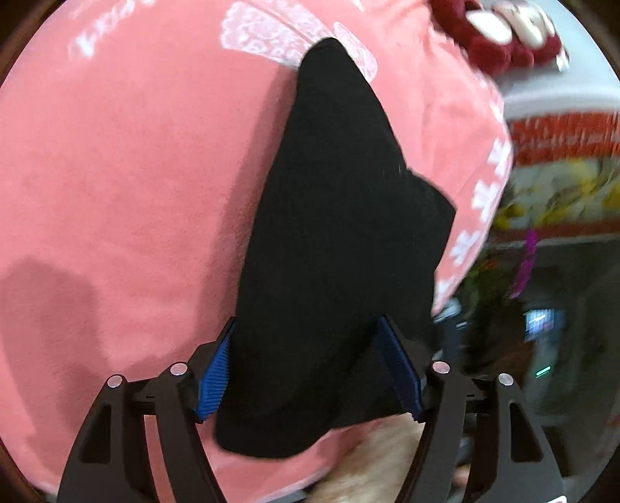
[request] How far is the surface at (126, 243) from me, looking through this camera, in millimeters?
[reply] Maybe 89 millimeters.
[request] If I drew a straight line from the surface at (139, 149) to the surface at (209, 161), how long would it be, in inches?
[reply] approx 1.5 inches
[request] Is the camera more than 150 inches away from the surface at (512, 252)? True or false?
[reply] False.
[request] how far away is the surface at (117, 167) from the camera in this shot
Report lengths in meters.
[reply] 0.080 meters, roughly.
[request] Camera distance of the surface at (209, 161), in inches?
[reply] Maybe 4.4 inches.
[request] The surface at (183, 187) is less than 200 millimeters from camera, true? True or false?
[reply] True.
